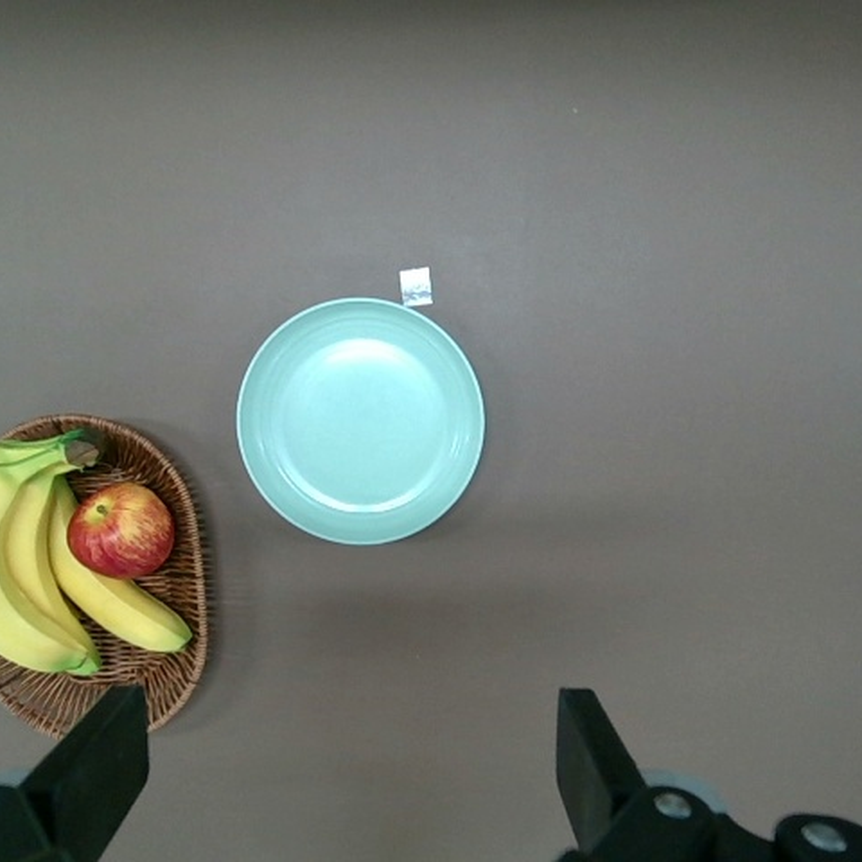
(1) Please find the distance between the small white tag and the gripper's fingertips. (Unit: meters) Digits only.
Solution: 0.444
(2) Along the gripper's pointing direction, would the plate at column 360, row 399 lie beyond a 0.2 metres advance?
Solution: yes
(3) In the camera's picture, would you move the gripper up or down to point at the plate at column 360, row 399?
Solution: up
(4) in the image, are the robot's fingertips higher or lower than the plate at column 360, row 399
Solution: lower
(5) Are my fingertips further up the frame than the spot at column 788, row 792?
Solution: yes
